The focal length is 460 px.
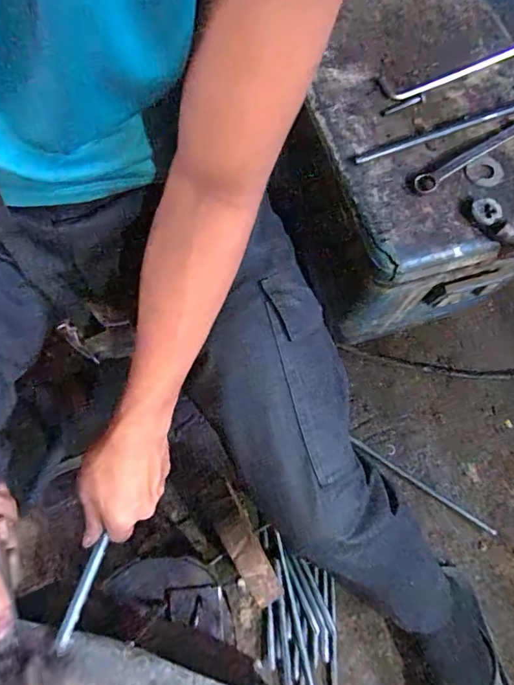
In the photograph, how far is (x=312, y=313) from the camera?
44.3 centimetres

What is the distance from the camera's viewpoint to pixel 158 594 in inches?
23.46

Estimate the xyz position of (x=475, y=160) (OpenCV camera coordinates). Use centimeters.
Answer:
(28.2, -23.6, 56.8)

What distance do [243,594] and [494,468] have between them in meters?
0.493

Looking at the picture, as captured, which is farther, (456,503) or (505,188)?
(456,503)

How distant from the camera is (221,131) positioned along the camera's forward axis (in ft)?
0.982

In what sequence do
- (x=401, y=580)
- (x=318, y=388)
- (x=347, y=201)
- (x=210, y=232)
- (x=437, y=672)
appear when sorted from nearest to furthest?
1. (x=210, y=232)
2. (x=318, y=388)
3. (x=347, y=201)
4. (x=401, y=580)
5. (x=437, y=672)

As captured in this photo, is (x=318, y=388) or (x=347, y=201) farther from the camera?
(x=347, y=201)

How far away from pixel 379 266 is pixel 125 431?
1.085 ft

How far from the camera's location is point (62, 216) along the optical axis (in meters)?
0.393

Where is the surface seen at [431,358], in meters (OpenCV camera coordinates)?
(0.336, 0.028, 0.875)

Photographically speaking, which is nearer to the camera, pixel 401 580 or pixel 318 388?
pixel 318 388

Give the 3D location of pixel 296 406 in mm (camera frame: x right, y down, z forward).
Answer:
(36, 56, 417)

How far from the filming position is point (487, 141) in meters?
0.573

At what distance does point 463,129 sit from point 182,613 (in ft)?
2.350

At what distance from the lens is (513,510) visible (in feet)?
2.687

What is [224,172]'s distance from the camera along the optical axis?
312mm

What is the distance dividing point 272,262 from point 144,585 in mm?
446

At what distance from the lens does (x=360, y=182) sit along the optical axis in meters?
0.545

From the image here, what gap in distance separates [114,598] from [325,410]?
371 millimetres

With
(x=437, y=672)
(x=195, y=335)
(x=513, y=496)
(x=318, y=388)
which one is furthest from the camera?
(x=513, y=496)

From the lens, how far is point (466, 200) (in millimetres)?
543

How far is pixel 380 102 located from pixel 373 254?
229mm
